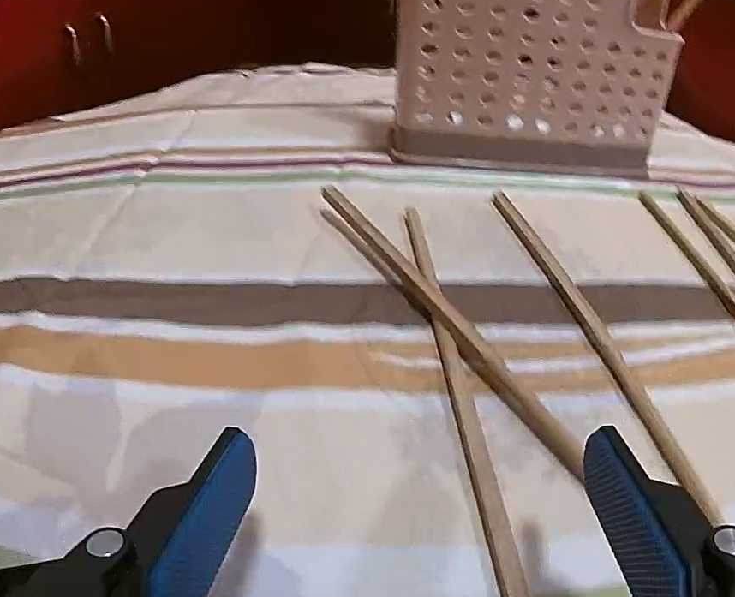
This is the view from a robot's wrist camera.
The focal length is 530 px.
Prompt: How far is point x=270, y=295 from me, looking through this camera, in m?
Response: 0.225 metres

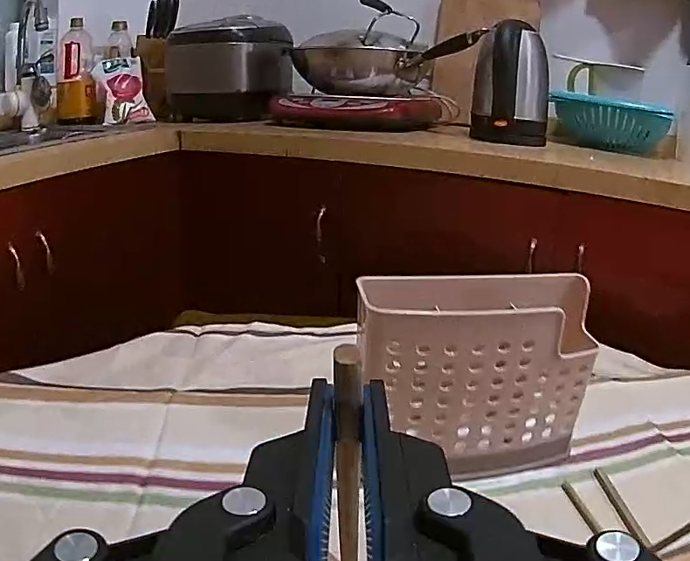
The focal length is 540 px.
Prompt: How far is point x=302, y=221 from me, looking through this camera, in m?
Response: 0.943 metres

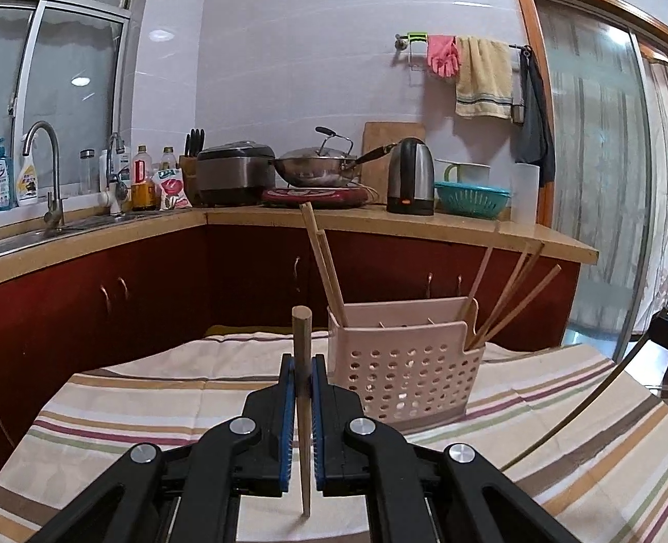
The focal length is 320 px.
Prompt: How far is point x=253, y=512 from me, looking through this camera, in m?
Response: 0.218 metres

